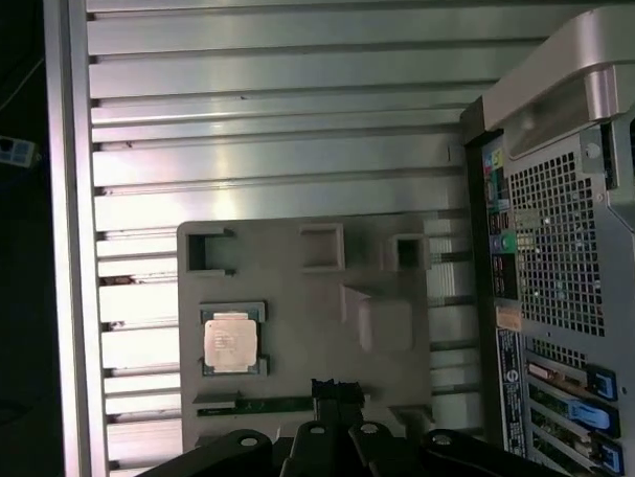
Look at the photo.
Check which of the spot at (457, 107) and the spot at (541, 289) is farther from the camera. the spot at (457, 107)
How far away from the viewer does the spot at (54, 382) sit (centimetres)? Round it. 113 cm
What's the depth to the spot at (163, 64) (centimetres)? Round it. 37 cm
